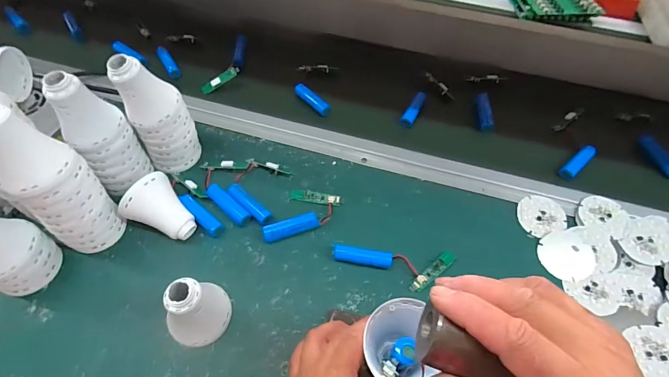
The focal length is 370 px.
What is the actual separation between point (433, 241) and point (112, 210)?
15.15 inches

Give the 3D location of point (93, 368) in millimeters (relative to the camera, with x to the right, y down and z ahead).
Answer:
(-242, 181, 376)

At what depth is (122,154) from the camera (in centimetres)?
43.9

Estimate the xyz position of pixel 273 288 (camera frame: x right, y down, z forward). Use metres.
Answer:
(-0.069, 0.113, 0.424)

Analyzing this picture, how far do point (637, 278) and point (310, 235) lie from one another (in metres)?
0.390

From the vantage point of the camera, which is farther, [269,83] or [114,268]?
[269,83]

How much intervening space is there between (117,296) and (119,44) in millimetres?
437

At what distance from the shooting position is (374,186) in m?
0.502

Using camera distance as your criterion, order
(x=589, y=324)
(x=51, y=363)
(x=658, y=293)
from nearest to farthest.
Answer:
(x=589, y=324) < (x=51, y=363) < (x=658, y=293)

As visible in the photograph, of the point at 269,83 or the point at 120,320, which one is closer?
the point at 120,320

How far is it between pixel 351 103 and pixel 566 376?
0.488 meters

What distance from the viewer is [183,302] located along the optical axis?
0.343 meters

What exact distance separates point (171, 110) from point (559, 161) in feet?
1.731

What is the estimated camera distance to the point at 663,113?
989 millimetres

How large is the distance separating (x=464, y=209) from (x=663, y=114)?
0.888 meters

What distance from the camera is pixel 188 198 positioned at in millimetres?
465

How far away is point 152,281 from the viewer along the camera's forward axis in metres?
0.425

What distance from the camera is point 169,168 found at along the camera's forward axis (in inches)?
19.76

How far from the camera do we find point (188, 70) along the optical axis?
2.033ft

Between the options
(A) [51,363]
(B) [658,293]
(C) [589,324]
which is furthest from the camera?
(B) [658,293]

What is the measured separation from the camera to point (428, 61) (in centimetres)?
63.0

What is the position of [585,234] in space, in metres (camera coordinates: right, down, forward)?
(0.312, 0.057, 0.465)

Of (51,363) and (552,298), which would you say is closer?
(552,298)
